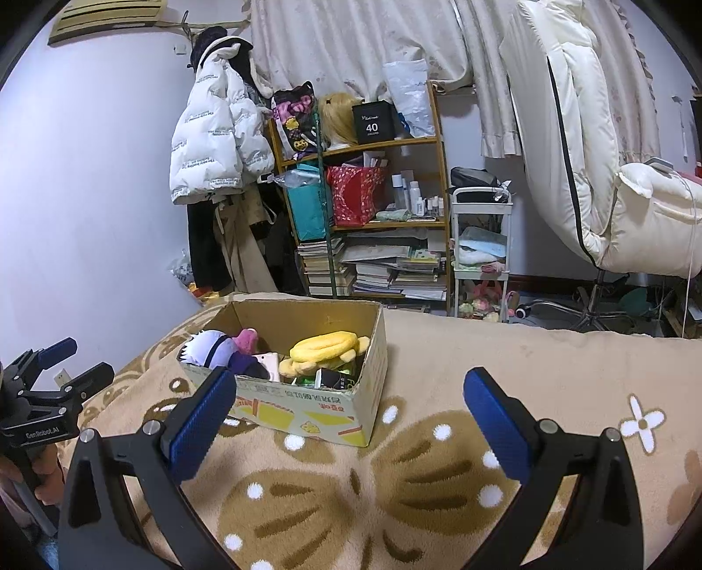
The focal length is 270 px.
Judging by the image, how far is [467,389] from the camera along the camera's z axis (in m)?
0.10

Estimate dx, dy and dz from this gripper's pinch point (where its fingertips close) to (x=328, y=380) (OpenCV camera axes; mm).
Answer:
(-25, 63, 162)

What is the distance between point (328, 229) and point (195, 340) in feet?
2.75

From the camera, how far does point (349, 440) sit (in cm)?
27.3

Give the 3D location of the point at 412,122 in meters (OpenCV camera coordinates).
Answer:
(0.224, -0.612, 0.827)

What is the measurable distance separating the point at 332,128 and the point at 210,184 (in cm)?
52.9

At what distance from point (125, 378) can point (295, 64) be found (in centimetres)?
142.5

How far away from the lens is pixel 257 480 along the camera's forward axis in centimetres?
24.7

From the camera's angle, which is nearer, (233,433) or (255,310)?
(233,433)

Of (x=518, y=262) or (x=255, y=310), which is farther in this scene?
(x=518, y=262)

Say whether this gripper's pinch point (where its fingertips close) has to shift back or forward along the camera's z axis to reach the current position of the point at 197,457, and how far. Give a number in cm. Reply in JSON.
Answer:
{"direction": "back", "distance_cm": 6.4}

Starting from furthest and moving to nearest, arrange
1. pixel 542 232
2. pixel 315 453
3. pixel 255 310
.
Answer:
1. pixel 542 232
2. pixel 255 310
3. pixel 315 453

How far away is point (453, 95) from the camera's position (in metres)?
0.89

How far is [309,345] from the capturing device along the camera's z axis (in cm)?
31.8

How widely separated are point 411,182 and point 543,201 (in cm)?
56.8

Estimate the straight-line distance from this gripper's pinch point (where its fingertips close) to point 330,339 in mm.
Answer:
194

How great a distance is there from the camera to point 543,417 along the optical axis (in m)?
0.24

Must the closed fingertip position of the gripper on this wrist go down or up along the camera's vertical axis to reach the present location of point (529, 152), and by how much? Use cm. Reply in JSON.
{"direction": "up", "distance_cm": 47.8}

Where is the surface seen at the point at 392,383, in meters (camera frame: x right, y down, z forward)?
(0.058, 0.129, 0.358)

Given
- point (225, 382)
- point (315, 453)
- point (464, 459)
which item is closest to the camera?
point (225, 382)

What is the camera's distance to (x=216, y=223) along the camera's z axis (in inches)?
43.42

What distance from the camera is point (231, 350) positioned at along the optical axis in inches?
12.09

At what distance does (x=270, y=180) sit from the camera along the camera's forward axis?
1.03 meters

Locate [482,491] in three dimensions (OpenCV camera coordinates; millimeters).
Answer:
(133, 202, 193)

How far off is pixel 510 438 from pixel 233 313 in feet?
1.37

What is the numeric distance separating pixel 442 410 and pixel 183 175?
106.0 cm

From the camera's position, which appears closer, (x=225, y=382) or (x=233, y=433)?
(x=225, y=382)
